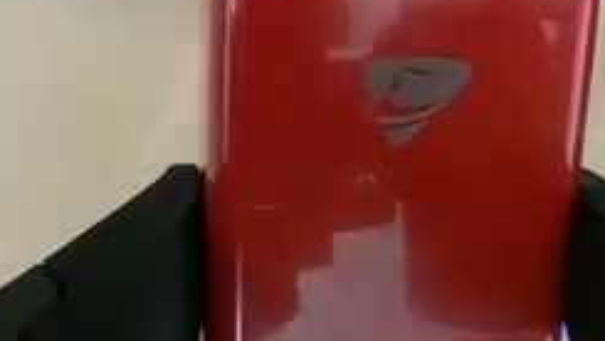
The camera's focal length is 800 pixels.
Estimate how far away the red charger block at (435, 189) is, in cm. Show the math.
True size ~ 4.3 cm
Endpoints: (209, 188), (575, 191)
Apparent size = sqrt((575 - 209)**2 + (191 - 188)**2) = 366 px
Distance = focal length * true size / apparent size = 800 * 4.3 / 366 = 9.4 cm
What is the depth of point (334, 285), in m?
0.093
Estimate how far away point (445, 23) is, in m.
0.090
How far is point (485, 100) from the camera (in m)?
0.092
